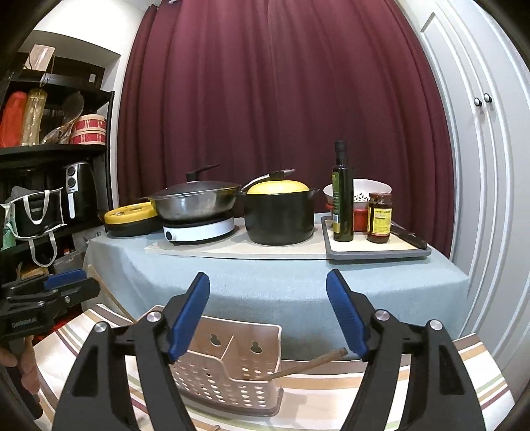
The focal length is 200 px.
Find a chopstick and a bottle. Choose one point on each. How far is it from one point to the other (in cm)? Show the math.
Chopstick: at (334, 355), depth: about 10.1 cm
Bottle: at (341, 177), depth: about 48.9 cm
Offset across the image: about 24.9 cm
Depth offset = 48.9 - 10.1 = 38.8 cm
Straight-line distance = sqrt(offset across the image^2 + depth offset^2) = sqrt(24.9^2 + 38.8^2) = 46.1 cm
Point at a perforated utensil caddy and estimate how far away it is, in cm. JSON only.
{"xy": [227, 353], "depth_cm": 21.3}
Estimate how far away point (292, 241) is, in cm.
57.2
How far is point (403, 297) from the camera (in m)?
0.345
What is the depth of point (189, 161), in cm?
98.0
